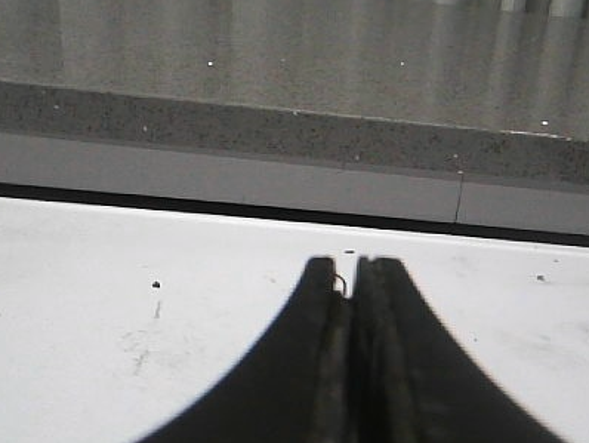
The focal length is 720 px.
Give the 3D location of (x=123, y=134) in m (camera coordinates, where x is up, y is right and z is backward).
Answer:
(0.070, -0.134, -0.585)

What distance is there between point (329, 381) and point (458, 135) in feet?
1.643

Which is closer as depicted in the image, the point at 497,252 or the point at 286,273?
the point at 286,273

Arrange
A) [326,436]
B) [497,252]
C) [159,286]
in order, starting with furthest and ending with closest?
[497,252]
[159,286]
[326,436]

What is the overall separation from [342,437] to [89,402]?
1.150 ft

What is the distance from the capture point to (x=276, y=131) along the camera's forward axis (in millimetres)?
573

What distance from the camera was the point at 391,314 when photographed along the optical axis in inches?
3.97

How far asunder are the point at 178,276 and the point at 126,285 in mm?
35

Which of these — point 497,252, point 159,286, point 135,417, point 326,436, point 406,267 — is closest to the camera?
point 326,436

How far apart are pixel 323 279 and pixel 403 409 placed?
0.133 ft

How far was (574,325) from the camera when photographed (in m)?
0.493

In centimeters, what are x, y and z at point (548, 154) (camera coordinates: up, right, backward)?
(5.2, 20.2, -56.2)

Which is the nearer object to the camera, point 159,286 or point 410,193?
point 159,286

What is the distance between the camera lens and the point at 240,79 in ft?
2.048

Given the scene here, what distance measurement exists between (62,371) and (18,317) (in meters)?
0.062

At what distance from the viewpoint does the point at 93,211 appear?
1.957ft

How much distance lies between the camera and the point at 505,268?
55.7 cm

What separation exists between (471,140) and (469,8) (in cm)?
54.2

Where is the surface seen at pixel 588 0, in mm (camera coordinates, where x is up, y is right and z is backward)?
(324, 433, -1015)

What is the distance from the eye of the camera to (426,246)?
0.581 m

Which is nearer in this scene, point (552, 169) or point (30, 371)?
point (30, 371)

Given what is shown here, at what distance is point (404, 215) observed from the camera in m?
0.610

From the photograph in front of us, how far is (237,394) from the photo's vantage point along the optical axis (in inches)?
3.14
